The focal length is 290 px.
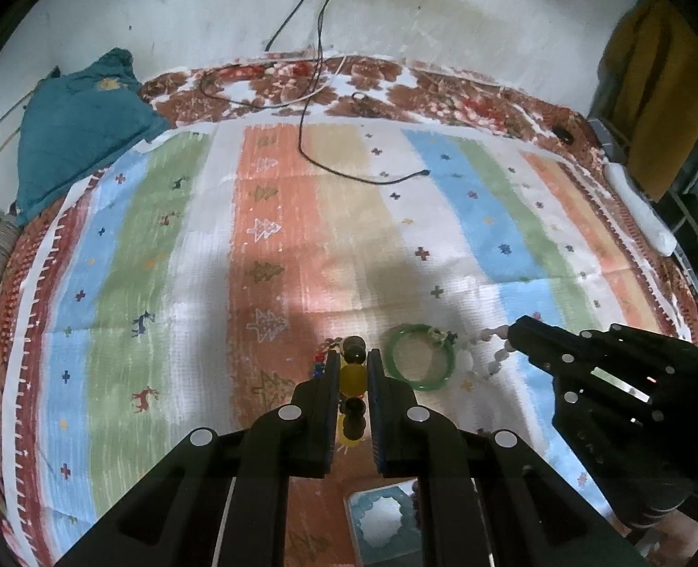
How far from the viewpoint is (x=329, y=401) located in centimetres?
8.6

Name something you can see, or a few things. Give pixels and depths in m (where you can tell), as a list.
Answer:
- striped blanket (264, 272): 0.305 m
- white bead strand (487, 351)

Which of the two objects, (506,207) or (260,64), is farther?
(260,64)

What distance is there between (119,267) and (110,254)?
3.8 cm

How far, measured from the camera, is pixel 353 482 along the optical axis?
0.666ft

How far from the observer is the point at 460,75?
2.282ft

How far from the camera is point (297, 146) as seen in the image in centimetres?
44.1

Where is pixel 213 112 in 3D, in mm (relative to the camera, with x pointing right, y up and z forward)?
(-303, 385, 503)

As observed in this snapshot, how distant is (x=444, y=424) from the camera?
7.1cm

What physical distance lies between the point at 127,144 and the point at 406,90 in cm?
68.6

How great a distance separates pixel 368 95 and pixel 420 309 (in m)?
0.57

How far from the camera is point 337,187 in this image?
0.40 m

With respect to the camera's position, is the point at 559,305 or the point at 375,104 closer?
the point at 559,305

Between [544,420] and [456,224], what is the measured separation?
291 millimetres

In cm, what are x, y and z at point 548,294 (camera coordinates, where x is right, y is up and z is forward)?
(28.8, -1.4, 34.1)

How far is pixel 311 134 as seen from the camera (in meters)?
0.47

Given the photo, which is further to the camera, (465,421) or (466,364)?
(466,364)

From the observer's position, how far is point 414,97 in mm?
621
